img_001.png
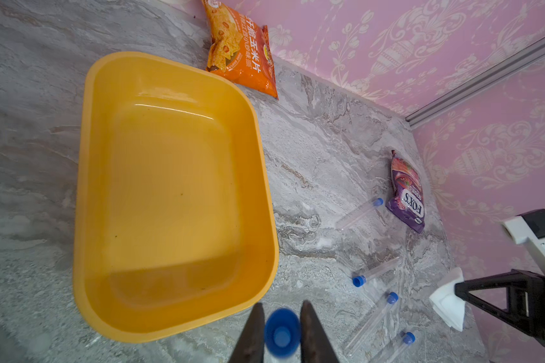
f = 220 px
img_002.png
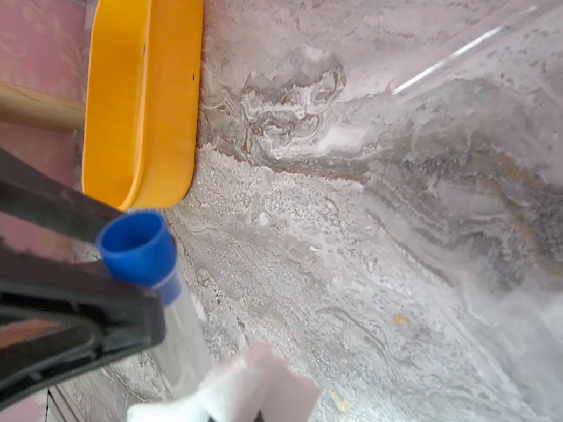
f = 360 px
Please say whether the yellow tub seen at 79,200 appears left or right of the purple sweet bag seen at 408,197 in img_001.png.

Left

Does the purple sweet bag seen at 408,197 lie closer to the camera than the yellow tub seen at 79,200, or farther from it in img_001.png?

Farther

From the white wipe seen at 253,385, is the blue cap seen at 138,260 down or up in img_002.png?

Up

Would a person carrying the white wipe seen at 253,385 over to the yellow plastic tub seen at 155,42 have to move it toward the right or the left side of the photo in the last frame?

Left

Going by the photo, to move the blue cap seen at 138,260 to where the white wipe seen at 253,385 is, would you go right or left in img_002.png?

Right

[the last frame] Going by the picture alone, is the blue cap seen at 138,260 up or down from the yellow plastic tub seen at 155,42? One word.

Down

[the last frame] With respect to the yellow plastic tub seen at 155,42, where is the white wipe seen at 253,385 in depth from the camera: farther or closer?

Closer

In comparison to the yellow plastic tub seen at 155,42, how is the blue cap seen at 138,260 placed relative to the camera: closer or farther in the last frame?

Closer

